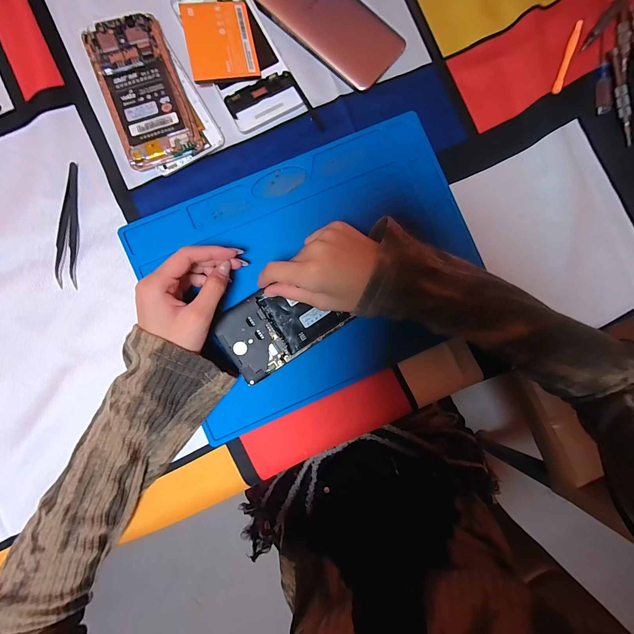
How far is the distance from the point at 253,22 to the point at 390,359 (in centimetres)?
36.7

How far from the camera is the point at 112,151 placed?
293 millimetres

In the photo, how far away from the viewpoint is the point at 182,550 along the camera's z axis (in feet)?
3.46

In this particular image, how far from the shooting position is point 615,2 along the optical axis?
0.33 metres

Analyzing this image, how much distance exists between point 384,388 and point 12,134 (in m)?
0.44

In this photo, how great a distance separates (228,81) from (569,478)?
2.907ft

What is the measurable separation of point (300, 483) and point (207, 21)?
0.55m

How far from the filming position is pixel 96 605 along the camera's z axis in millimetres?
1000

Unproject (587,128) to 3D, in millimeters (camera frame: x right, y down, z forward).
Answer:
(285, -199, 333)

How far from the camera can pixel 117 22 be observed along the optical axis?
0.926 ft

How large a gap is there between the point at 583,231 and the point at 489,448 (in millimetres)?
851

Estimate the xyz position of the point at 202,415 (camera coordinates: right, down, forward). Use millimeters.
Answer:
(-105, 89, 281)

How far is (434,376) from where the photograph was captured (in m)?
0.32

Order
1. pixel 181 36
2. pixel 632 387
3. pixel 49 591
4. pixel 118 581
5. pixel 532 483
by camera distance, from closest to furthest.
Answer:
1. pixel 49 591
2. pixel 632 387
3. pixel 181 36
4. pixel 532 483
5. pixel 118 581

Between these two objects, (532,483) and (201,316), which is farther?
(532,483)

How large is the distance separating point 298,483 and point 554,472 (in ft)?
1.98

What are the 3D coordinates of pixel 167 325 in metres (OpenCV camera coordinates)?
(-0.118, 0.007, 0.240)

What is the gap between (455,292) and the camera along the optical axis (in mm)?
252

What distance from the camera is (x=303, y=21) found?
30.8cm

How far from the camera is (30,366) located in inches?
11.24

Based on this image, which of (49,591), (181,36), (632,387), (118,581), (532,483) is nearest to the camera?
(49,591)

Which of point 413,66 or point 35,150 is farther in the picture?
point 413,66

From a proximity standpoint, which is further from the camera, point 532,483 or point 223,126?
point 532,483
